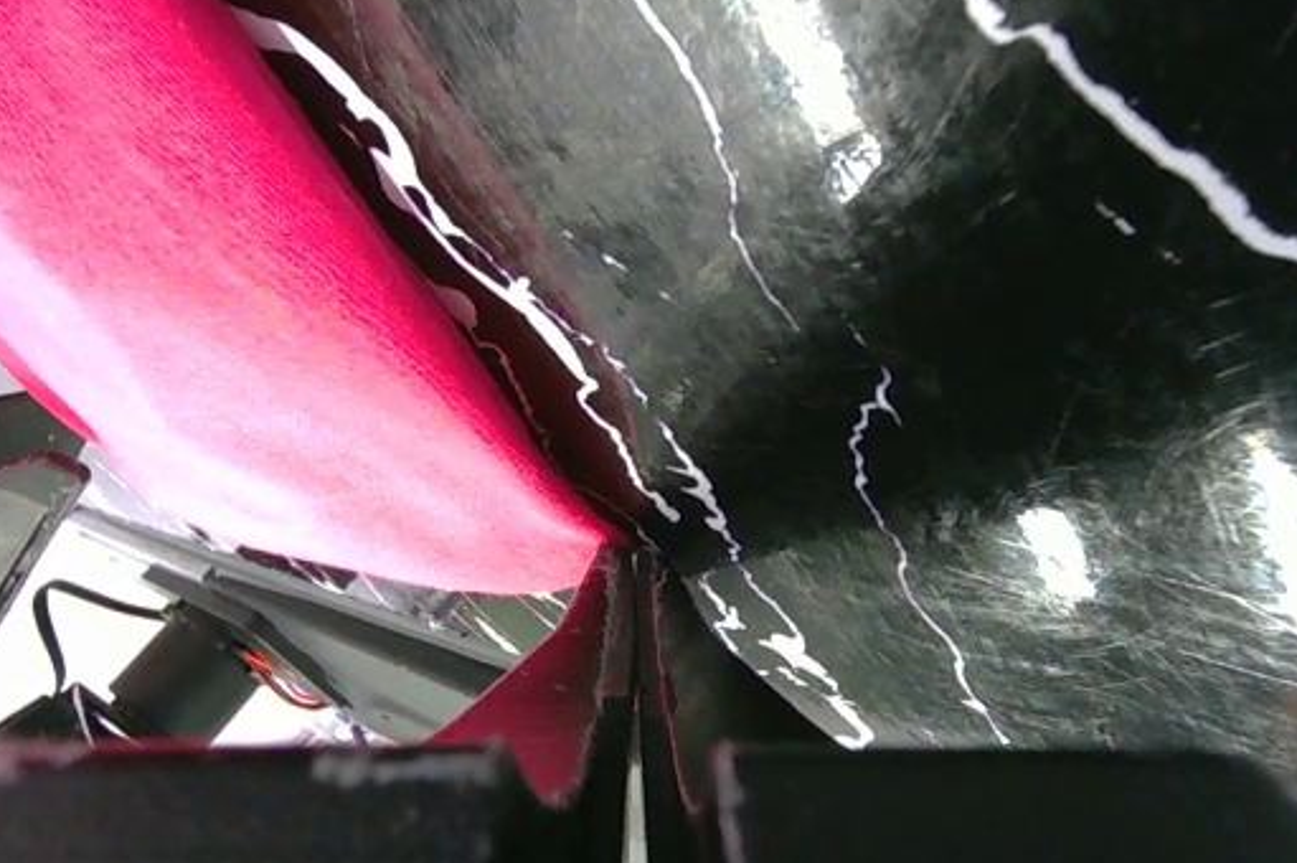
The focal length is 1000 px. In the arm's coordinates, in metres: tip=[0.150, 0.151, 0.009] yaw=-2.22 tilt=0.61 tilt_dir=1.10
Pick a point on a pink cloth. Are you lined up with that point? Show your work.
Pink cloth: pixel (64, 138)
Going straight down, the gripper lands at: (644, 558)
Offset right in the image ~ -0.064 m
Offset up in the image ~ 0.063 m
Image right, in the arm's axes = (cos(yaw), sin(yaw)) = (cos(-2.22), sin(-2.22)) = (-0.605, -0.797)
Image up, in the arm's axes = (-sin(yaw), cos(yaw)) = (0.797, -0.605)
Move = offset right * image right + offset up * image up = -0.064 * (-0.605, -0.797) + 0.063 * (0.797, -0.605) = (0.089, 0.013) m
Goal = tip + move = (0.150, 0.151) + (0.089, 0.013) = (0.239, 0.164) m
Distance to move = sqrt(0.089**2 + 0.013**2) = 0.090 m
Lined up (within 0.02 m)? 0.090 >= 0.02, so no
